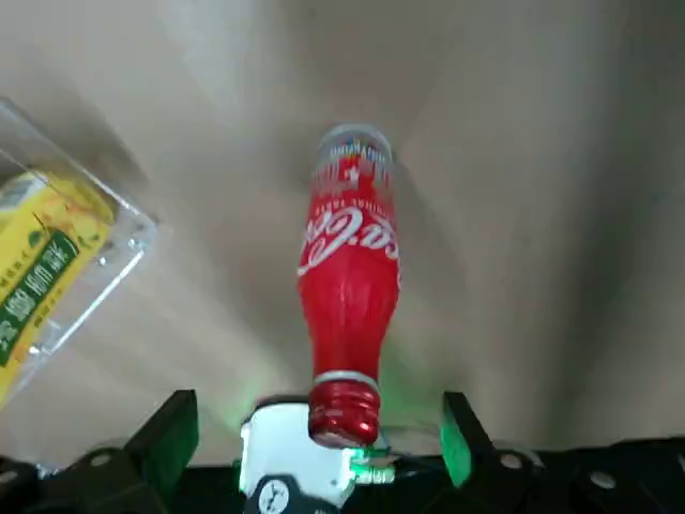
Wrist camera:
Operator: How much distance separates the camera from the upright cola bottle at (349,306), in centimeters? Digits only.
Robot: 18
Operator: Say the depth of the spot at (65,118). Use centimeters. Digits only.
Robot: 27
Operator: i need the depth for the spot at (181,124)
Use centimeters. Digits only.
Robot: 27
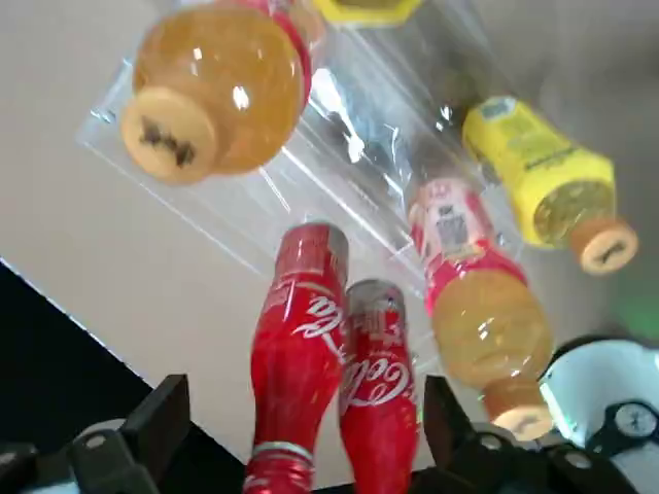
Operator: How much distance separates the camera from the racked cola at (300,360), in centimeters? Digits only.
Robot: 20
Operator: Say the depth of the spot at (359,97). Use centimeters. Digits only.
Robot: 39
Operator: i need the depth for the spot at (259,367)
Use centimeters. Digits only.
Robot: 20
